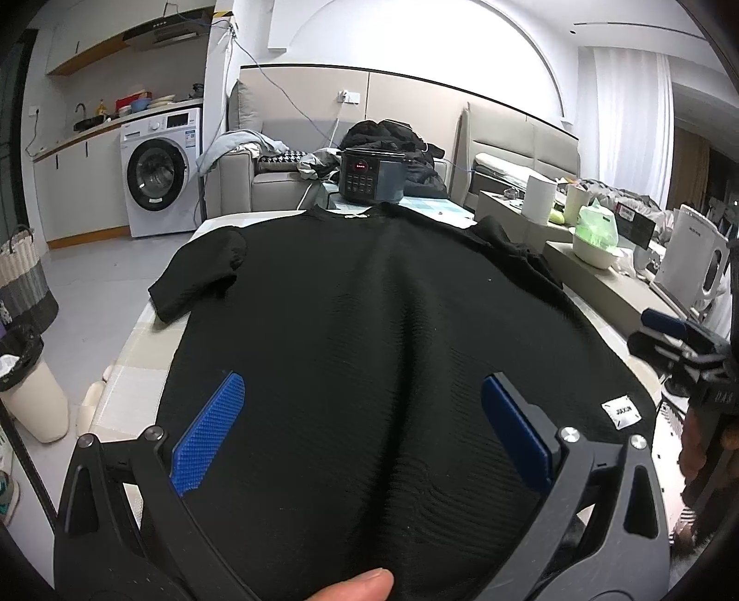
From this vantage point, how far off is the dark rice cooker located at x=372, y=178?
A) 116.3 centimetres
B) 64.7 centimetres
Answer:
A)
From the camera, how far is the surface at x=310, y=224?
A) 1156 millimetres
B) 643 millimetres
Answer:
B)
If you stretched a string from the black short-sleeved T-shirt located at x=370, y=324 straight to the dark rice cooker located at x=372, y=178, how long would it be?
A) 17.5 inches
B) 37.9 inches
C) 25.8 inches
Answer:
B)
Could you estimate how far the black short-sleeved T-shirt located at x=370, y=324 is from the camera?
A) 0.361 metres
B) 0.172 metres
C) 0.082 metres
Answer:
A)
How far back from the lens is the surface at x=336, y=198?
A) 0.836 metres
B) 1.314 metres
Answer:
B)
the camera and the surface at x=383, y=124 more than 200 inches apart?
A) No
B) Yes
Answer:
A)
